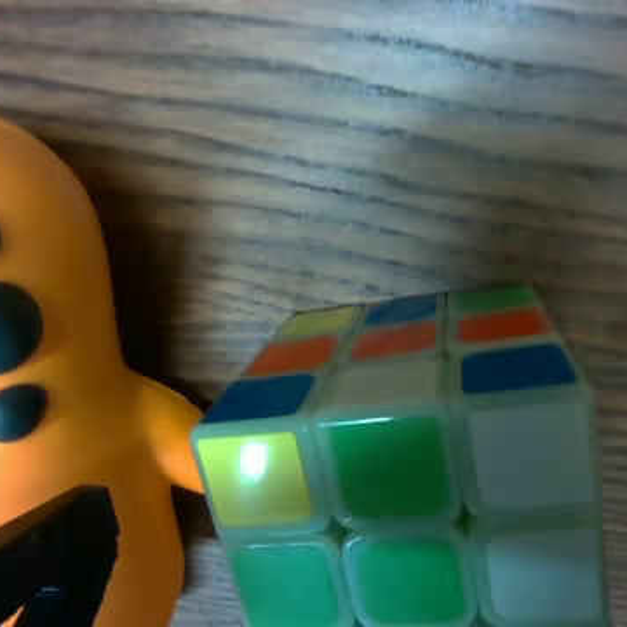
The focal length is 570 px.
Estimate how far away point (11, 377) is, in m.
0.086
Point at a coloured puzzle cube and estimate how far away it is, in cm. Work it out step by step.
Pixel: (397, 450)
Endpoints: (202, 474), (597, 453)
Apparent size = √((597 − 202)² + (474 − 453)²) = 396 px
Real size ≈ 5.4 cm
Depth = focal length × real size ÷ apparent size = 570 × 5.4 ÷ 396 = 7.8 cm
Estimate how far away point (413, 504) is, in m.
0.078
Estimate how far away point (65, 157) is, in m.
0.128
